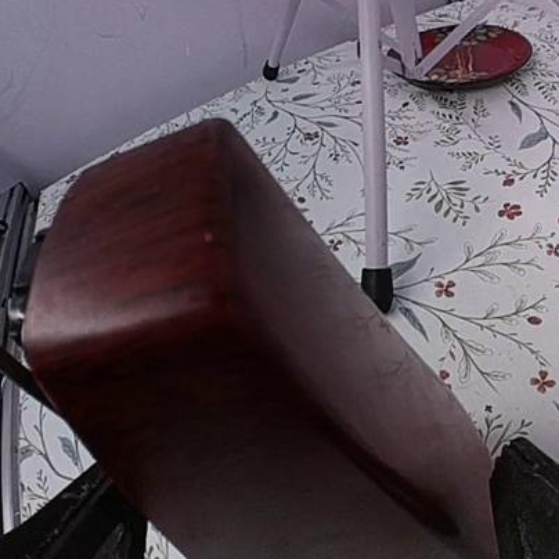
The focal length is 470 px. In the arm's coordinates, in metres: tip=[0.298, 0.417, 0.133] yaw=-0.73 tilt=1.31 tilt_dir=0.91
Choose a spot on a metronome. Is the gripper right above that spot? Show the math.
Metronome: pixel (242, 359)
Where the gripper would land: (319, 472)
Error right in the image ≈ 0.009 m (as if seen from straight overhead; perspective puts the point's pixel left of the landing spot)
Error up in the image ≈ -0.013 m (as if seen from straight overhead; perspective puts the point's pixel above the landing spot)
Image right, in the arm's axes = (cos(yaw), sin(yaw)) = (cos(-0.73), sin(-0.73)) = (0.745, -0.667)
Image up, in the arm's axes = (-sin(yaw), cos(yaw)) = (0.667, 0.745)
Move = error right * image right + error up * image up = 0.009 * (0.745, -0.667) + (-0.013) * (0.667, 0.745) = (-0.002, -0.016) m
New position = tip + move = (0.298, 0.417) + (-0.002, -0.016) = (0.296, 0.401) m
Distance to move = sqrt((-0.002)^2 + (-0.016)^2) = 0.016 m
Lined up (within 0.02 m)? 0.016 < 0.02, so yes
